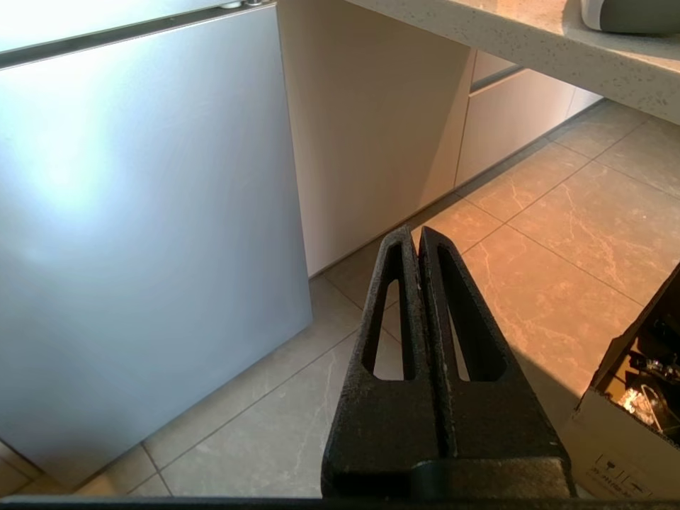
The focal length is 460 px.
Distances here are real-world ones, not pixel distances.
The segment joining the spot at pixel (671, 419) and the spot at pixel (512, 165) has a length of 106cm.
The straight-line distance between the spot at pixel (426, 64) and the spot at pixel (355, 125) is 24cm.
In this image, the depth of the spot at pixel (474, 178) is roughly 158cm.
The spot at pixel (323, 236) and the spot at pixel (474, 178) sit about 68cm from each other.
